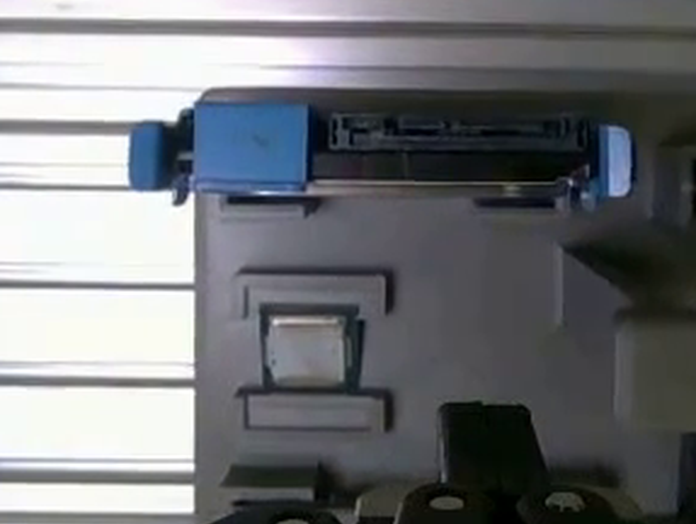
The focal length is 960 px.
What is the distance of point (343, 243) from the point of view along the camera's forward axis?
37.2cm

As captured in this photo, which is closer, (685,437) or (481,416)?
(481,416)

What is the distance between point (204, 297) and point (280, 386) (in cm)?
4.5

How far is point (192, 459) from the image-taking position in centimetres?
39.6

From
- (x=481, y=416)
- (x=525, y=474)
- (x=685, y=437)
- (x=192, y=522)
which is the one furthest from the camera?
(x=192, y=522)

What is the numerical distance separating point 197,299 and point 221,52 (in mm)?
97

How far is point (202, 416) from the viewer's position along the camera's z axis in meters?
0.387

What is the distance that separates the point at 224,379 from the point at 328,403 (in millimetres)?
42

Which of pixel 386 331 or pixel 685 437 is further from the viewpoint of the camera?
pixel 386 331

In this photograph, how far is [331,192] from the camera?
0.746ft

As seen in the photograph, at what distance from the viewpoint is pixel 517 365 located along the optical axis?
37.5cm

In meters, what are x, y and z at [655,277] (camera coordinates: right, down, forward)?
(0.120, 0.006, 0.368)

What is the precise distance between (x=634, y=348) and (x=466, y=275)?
0.457 ft

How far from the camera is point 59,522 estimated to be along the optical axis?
0.404 meters

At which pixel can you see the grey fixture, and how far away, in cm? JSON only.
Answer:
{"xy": [437, 285], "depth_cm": 37.3}

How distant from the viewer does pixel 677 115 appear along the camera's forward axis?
1.189 feet

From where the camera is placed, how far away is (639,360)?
0.236 metres

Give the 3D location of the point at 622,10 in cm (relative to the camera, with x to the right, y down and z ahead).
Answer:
(10.7, -9.8, 36.2)
